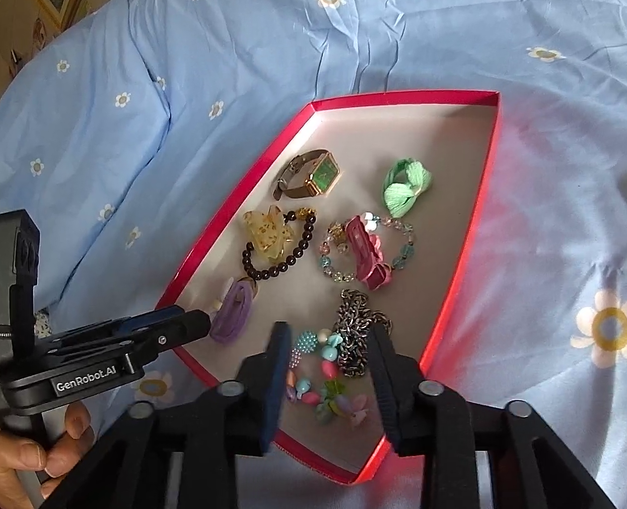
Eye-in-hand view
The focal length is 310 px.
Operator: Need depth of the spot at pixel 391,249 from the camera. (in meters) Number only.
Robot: 0.19
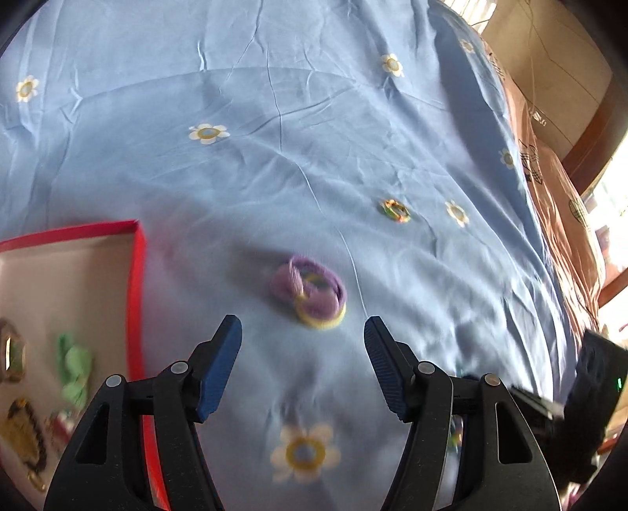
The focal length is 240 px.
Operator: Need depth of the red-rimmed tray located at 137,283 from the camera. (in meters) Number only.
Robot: 0.13
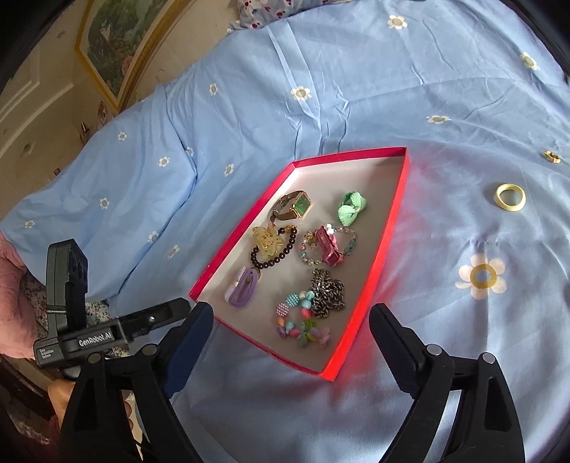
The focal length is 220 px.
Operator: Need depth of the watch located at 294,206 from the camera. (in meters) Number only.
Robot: 0.29
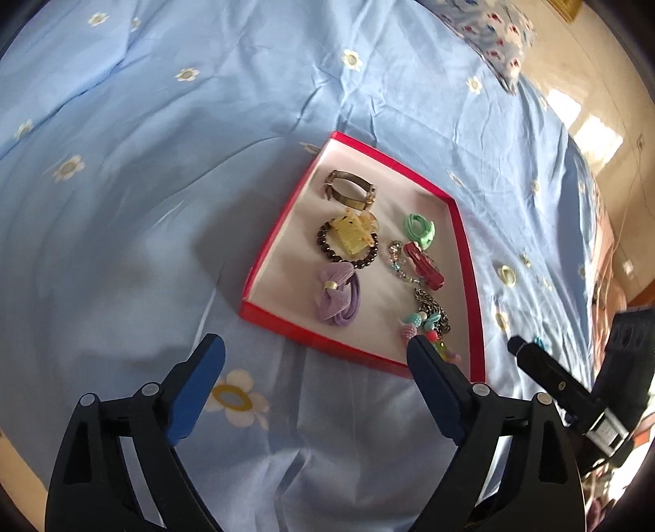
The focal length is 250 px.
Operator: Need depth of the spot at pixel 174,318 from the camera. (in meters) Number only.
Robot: 0.14
